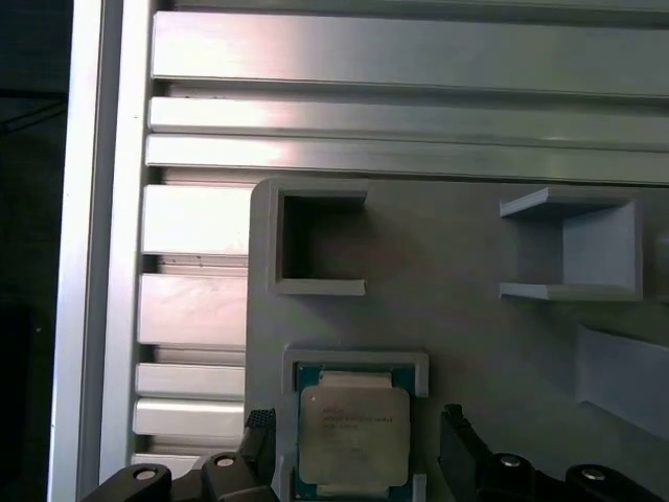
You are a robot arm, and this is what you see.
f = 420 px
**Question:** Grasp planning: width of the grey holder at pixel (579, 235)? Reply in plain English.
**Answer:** A gripper closing on the grey holder at pixel (579, 235) needs an opening of about 4.7 cm.

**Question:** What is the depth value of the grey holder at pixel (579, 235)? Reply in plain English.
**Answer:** The camera is separated from the grey holder at pixel (579, 235) by 16.6 cm.

